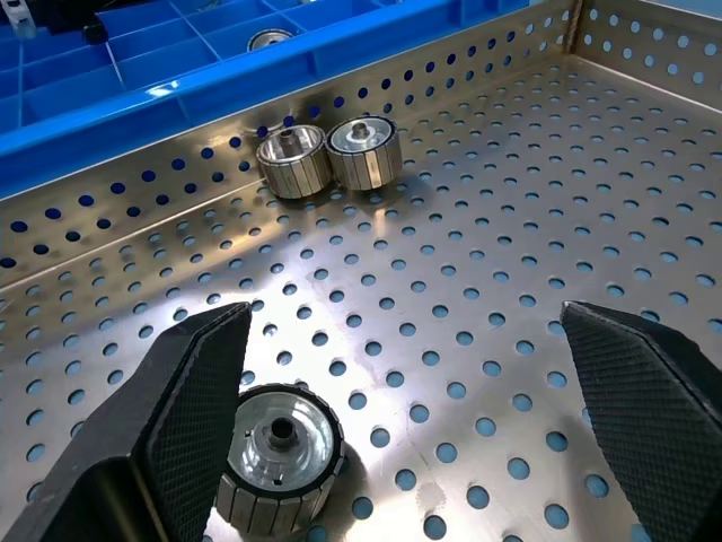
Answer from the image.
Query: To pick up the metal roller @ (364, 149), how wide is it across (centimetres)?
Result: Approximately 3.4 centimetres.
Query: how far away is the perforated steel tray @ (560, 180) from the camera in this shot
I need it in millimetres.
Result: About 217 millimetres from the camera.
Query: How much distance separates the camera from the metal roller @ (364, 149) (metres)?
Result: That's 0.216 metres.
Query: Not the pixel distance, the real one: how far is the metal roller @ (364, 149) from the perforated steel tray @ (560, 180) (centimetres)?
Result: It comes to 9.7 centimetres.
